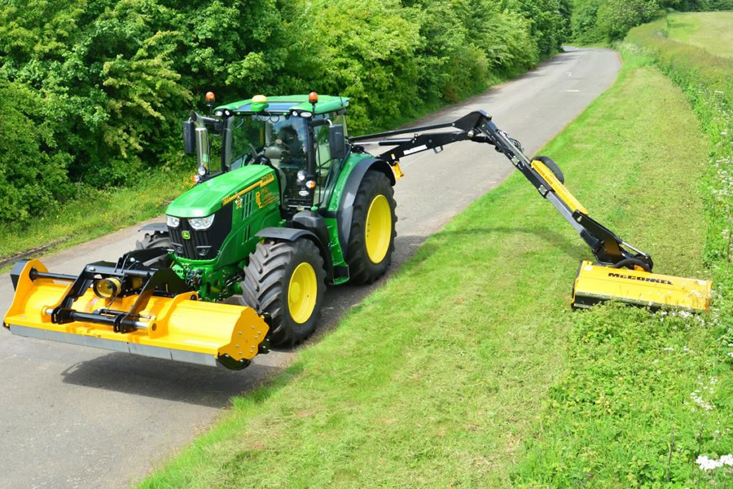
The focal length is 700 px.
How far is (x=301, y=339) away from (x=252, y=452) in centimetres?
216

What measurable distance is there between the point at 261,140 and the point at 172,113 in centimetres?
777

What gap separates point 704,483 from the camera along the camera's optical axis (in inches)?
192

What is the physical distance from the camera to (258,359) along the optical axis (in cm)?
780

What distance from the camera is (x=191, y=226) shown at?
7.63 m

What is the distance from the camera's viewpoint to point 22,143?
12.8 meters

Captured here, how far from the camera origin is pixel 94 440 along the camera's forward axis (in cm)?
639

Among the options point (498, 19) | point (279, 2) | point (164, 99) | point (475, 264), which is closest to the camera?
point (475, 264)

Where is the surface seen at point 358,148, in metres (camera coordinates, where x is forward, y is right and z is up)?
(10.38, -0.12, 1.42)

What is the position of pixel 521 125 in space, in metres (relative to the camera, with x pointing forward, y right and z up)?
(24.11, 5.32, 4.09)

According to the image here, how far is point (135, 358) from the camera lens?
805 cm

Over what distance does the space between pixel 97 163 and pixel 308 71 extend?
715cm

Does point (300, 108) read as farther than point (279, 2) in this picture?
No

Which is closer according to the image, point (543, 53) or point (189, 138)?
point (189, 138)

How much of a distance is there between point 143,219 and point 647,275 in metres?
9.68

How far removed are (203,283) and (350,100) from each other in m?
14.6

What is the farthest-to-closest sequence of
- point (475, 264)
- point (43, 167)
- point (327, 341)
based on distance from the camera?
point (43, 167), point (475, 264), point (327, 341)

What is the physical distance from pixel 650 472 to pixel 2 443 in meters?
5.51

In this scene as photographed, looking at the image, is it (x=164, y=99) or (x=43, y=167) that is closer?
(x=43, y=167)

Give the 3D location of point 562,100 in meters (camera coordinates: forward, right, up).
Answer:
(30.12, 8.40, 6.19)

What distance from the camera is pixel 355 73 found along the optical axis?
841 inches

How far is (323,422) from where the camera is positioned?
6.34 meters

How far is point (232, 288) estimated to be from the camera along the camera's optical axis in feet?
26.9
